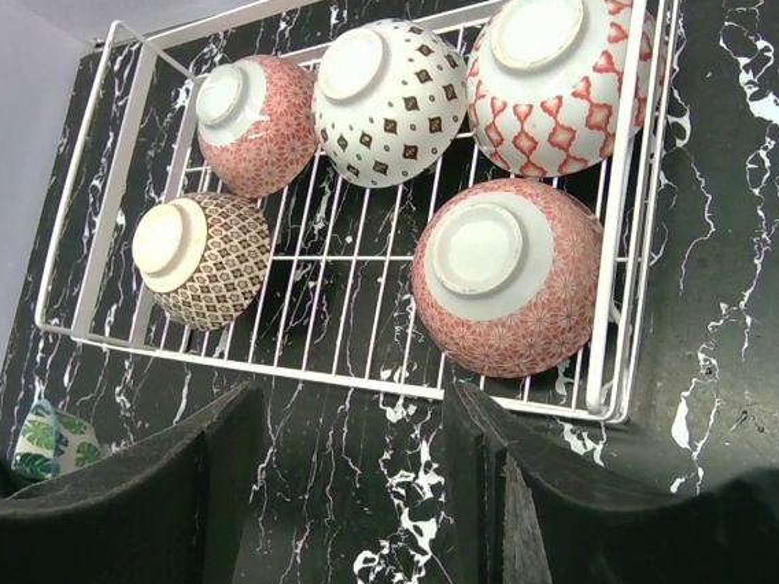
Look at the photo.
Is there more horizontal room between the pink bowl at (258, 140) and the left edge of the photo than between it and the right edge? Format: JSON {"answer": "no"}
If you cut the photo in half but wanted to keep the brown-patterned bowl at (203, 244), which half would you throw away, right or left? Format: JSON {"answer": "right"}
